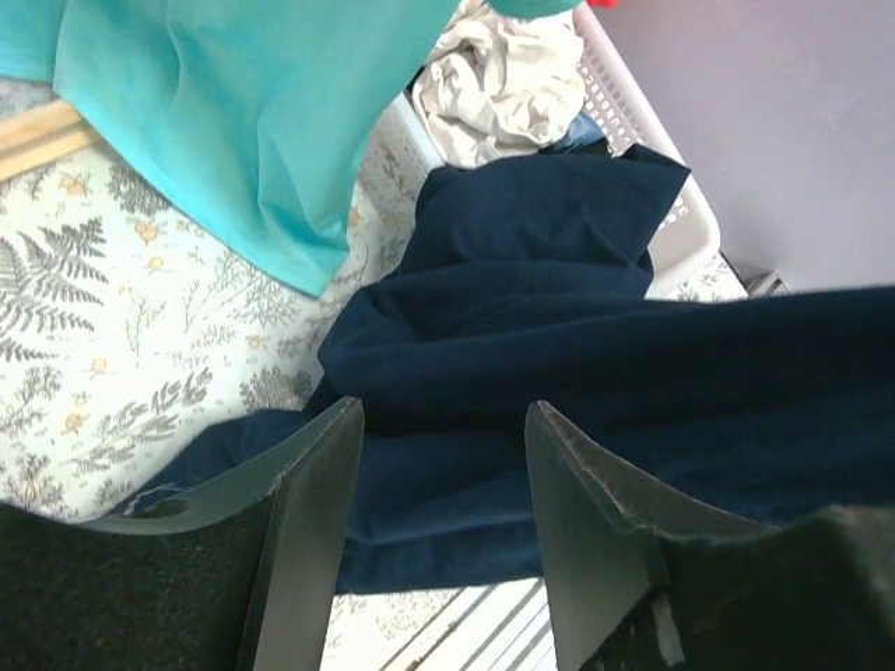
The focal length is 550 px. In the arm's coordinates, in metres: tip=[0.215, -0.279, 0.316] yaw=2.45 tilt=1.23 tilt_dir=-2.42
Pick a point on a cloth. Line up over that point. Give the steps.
Cloth: pixel (498, 91)
Spot straight below the gripper: (279, 482)
Gap right in the image ≈ 0.146 m
Gap up in the image ≈ 0.341 m
Image right, in the arm's axes = (cos(yaw), sin(yaw)) = (cos(2.45), sin(2.45)) = (-0.770, 0.638)
Image up, in the arm's axes = (-sin(yaw), cos(yaw)) = (-0.638, -0.770)
Move = gap right × image right + gap up × image up = 0.146 × (-0.770, 0.638) + 0.341 × (-0.638, -0.770) = (-0.330, -0.169) m
Target = tip + move = (0.215, -0.279) + (-0.330, -0.169) = (-0.115, -0.448) m
Distance to move = √((-0.330)² + (-0.169)²) = 0.371 m
Lined up to begin with (within 0.02 m)? 0.371 ≥ 0.02, so no
